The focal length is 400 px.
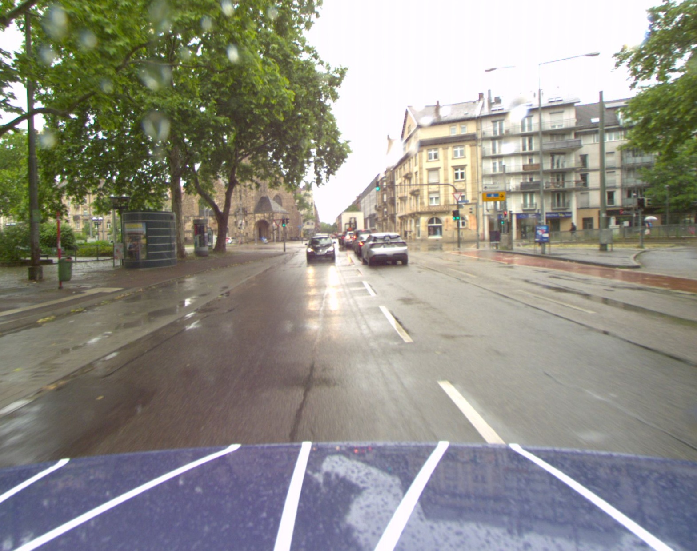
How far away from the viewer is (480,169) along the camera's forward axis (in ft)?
205

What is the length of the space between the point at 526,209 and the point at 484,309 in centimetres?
5796

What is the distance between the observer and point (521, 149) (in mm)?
60357

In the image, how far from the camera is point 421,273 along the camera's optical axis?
15.9 metres

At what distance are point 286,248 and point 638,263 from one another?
1032 inches

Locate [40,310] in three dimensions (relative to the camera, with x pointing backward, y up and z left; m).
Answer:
(-9.16, -0.85, 7.49)

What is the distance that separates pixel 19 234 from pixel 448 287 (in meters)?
22.7

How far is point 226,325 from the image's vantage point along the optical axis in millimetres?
8123

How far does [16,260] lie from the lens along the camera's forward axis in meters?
20.5

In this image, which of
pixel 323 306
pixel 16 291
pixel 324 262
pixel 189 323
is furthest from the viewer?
pixel 324 262

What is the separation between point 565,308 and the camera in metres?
8.85

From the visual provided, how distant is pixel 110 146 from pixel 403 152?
61889 mm

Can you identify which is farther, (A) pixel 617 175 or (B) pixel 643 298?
(A) pixel 617 175

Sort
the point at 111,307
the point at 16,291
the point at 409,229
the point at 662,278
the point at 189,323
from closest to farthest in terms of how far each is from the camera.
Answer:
the point at 189,323 → the point at 111,307 → the point at 16,291 → the point at 662,278 → the point at 409,229

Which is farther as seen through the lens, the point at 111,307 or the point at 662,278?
the point at 662,278

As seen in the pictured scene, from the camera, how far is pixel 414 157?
2743 inches

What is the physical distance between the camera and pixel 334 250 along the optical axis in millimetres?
25163

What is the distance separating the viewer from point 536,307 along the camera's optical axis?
912 cm

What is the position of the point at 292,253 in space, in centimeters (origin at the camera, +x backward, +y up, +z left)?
(-3487, 199, 507)

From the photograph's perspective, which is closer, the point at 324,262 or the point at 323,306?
the point at 323,306

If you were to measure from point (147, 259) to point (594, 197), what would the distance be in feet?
207

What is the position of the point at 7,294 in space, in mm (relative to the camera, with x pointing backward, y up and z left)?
(-11433, -588, 10463)

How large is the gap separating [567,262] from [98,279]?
65.7 feet
